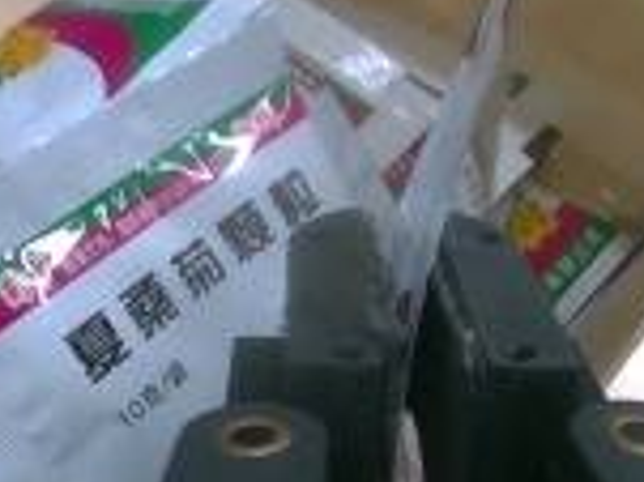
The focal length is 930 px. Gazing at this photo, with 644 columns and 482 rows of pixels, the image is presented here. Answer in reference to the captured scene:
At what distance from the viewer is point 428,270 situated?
0.302ft

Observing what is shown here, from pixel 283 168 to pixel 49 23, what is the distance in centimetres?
5.5

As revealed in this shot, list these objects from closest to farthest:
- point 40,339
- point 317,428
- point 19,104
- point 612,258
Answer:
point 317,428, point 40,339, point 19,104, point 612,258

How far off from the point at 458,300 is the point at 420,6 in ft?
0.515

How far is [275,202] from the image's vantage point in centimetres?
13.2

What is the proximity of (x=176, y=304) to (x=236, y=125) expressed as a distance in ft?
0.088

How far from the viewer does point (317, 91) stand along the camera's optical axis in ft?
0.466

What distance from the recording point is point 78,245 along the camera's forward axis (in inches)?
4.54

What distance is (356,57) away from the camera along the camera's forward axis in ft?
0.619

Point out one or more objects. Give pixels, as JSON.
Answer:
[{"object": "sachet", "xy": [471, 74]}]

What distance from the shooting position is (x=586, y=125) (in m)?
0.199

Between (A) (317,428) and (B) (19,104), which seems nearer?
(A) (317,428)

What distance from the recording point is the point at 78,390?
0.371ft

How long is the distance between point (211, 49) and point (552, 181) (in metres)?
0.097

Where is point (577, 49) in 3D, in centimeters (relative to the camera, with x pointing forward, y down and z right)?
(20.4, -4.2, 5.6)

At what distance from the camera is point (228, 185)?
128 millimetres

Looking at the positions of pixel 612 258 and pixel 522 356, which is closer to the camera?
pixel 522 356

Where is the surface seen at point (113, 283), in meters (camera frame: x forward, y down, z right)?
(0.117, 0.005, -0.026)
